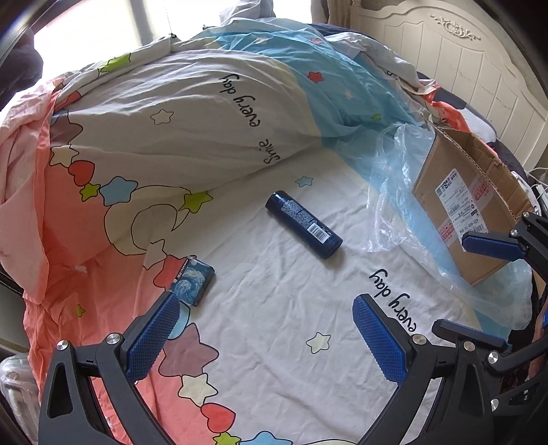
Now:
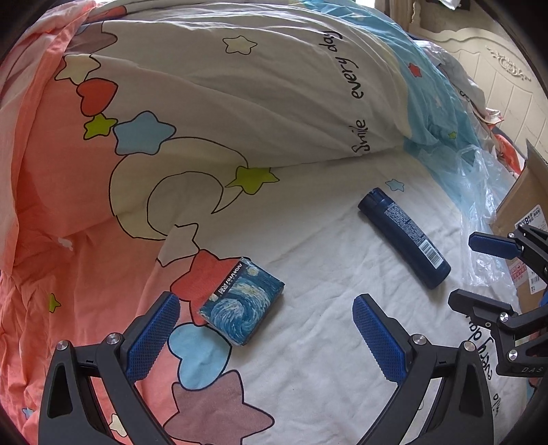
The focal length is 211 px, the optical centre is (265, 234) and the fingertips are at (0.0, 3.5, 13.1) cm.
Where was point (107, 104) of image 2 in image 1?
[91, 176]
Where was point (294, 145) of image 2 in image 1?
[216, 174]
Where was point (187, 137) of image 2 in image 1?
[146, 186]
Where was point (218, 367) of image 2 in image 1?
[184, 322]
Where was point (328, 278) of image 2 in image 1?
[243, 260]
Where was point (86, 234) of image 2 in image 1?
[94, 259]
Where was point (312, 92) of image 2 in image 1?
[218, 135]
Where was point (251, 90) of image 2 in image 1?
[176, 147]
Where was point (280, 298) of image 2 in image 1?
[213, 276]
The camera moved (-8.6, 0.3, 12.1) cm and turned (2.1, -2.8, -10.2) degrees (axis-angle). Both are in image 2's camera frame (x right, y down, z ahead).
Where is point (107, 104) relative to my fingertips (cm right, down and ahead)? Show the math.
Same point in image 1: (91, 176)
Lens distortion: too large to triangulate
Estimated depth: about 13.7 cm
Right of the camera: about -16.0 cm
Down from the camera: about -13.2 cm
From the fingertips = (right, down, depth) - fingertips = (-16.0, -13.2, 13.7) - (0.0, 3.5, 13.1) = (-16.0, -16.7, 0.6) cm
Would the fingertips close on that exact spot? no
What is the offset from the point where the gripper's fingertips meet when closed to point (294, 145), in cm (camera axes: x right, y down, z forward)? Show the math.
Same point in image 1: (216, 174)
Lens distortion: too large to triangulate
Estimated depth: about 24.3 cm
Right of the camera: about 3.5 cm
Down from the camera: about -11.0 cm
From the fingertips = (right, down, depth) - fingertips = (3.5, -11.0, 24.3) - (0.0, 3.5, 13.1) = (3.5, -14.5, 11.2) cm
Would the fingertips close on that exact spot? no
